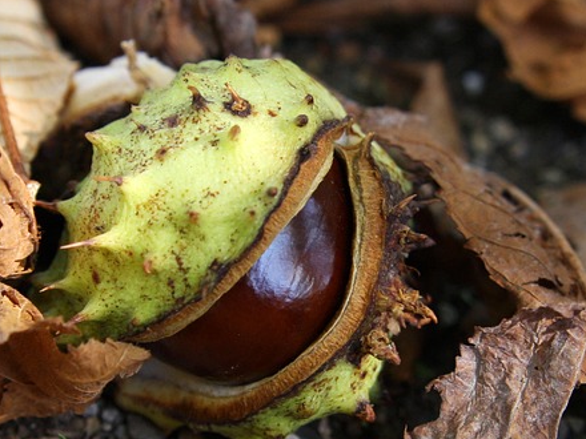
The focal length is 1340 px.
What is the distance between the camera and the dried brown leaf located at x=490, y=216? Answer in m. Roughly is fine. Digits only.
0.21
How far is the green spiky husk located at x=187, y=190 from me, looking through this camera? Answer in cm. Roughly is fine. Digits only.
18
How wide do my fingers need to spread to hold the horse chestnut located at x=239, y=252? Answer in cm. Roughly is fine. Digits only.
5
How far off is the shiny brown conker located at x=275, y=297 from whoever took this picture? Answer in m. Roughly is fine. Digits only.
0.18
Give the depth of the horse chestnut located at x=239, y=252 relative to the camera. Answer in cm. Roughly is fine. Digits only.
18
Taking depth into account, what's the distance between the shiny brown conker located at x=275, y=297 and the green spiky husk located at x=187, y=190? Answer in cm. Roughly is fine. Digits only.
2
